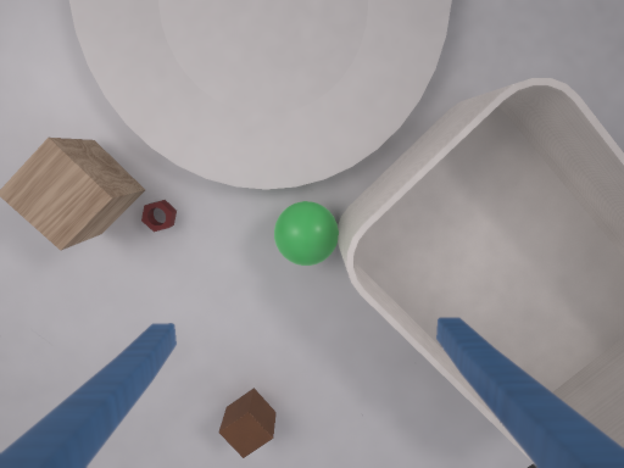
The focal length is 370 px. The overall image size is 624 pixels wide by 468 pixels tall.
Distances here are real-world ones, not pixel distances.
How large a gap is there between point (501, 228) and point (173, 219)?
23.4 cm

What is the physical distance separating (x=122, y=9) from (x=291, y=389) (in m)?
0.288

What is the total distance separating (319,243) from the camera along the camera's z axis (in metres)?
0.227

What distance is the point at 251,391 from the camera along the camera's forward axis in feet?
0.952

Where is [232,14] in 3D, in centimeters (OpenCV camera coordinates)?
(-5.0, -13.8, 23.2)

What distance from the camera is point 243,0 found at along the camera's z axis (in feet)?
0.757

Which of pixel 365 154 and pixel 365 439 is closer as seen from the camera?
pixel 365 154

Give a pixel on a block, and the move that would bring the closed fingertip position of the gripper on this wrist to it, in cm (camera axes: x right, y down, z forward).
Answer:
[71,190], offset (-13.7, -6.0, 8.0)

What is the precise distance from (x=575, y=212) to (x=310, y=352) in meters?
0.220

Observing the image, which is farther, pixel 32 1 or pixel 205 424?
pixel 205 424

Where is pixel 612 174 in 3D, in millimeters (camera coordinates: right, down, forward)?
(169, -33, 207)

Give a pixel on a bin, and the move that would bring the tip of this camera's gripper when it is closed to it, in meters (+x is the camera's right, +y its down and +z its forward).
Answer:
(506, 244), offset (0.143, -0.028, 0.136)

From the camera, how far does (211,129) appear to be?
0.241 metres

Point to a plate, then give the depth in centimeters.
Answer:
[262, 79], 24.1 centimeters

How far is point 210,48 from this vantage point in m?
0.236

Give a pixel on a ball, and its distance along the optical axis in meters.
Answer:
[306,233], 0.224 meters

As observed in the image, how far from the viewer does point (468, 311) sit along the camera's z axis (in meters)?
0.280

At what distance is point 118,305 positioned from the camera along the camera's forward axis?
0.277m

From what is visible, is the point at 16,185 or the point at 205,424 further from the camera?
the point at 205,424

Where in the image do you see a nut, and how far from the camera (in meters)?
(152,222), 0.257 meters

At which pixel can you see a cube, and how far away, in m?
(248,423), 0.268 m

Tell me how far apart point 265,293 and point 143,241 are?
0.096 metres

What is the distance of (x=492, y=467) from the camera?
31.5cm
